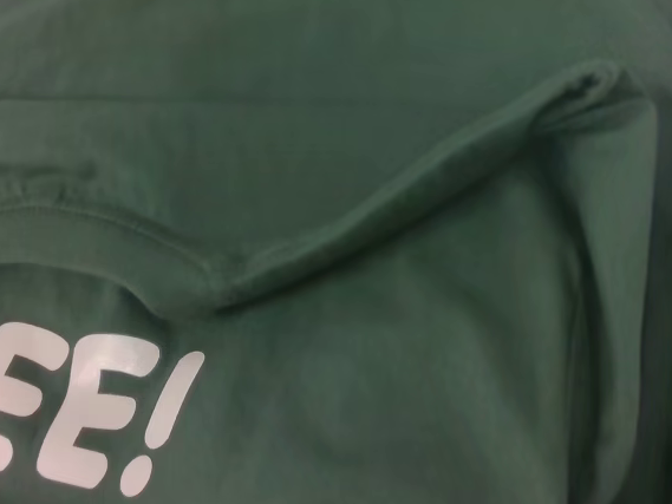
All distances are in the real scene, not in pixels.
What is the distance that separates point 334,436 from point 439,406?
0.035 metres

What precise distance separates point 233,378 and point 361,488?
0.058 metres

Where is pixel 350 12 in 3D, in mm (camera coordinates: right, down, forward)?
(6, -96, 286)

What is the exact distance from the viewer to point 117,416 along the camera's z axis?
0.256 metres

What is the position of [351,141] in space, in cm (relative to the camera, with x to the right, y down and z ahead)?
(0.6, -4.1, 26.4)

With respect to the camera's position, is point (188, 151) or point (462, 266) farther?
point (188, 151)

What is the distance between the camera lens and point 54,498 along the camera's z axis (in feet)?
0.828

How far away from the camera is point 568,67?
24.4 cm

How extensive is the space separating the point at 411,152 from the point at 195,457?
12.8cm

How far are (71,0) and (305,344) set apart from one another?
0.215 meters

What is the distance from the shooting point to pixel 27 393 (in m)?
0.271

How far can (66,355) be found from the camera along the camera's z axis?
0.892 ft

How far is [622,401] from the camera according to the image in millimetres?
206

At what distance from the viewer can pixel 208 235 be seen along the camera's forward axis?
10.62 inches

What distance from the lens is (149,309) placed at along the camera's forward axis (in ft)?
0.875

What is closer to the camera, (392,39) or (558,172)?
(558,172)

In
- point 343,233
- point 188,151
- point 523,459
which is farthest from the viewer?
point 188,151

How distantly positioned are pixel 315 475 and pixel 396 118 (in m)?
0.127

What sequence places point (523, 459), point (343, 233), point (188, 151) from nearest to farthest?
1. point (523, 459)
2. point (343, 233)
3. point (188, 151)

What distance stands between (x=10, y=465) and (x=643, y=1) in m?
0.277

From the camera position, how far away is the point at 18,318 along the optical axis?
0.934 feet

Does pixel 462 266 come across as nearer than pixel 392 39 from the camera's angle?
Yes

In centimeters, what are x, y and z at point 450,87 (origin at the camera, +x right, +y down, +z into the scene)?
(4.1, -5.9, 25.8)
